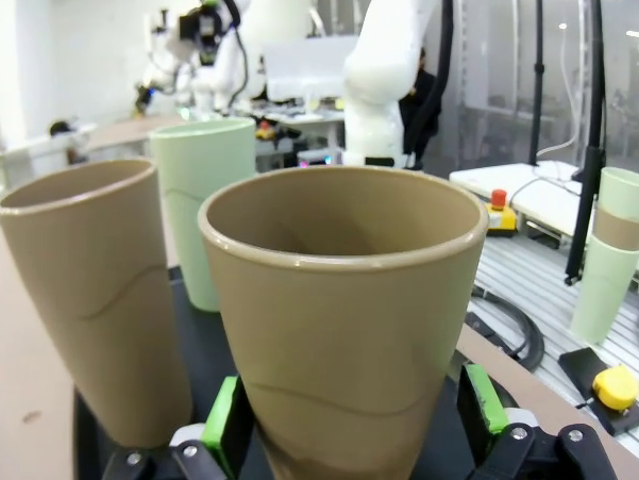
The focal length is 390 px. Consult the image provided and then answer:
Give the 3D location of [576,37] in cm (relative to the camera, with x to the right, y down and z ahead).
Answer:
(150.9, -120.9, 170.6)

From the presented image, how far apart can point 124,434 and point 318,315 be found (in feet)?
0.62

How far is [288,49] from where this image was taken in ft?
6.82

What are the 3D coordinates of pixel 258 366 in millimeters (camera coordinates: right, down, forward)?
(-14, 30, 88)

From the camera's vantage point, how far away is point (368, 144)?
2.276 feet

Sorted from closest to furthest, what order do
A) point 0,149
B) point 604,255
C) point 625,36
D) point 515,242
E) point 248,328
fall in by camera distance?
point 248,328 → point 604,255 → point 515,242 → point 625,36 → point 0,149

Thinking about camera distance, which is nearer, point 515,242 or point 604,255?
point 604,255

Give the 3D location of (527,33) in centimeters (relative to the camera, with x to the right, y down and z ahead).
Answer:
(145.0, -146.0, 217.6)

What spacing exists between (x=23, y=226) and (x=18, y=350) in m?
0.24

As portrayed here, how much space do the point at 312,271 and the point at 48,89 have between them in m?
4.47

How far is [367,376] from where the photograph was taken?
0.261 ft

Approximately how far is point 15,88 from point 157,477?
3574 mm

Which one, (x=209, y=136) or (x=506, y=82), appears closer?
(x=209, y=136)

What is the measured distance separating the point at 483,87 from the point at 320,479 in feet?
10.78

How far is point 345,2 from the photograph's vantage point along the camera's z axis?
4164 mm

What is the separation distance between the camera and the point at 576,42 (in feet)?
5.62

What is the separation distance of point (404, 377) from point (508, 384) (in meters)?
0.21

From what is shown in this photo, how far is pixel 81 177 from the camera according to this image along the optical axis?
193mm

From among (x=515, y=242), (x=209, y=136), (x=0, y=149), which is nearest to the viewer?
(x=209, y=136)

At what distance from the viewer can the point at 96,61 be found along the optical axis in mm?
3686

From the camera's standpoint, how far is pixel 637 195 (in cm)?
36.7

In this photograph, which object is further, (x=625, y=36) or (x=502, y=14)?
(x=502, y=14)

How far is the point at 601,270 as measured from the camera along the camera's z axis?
429mm
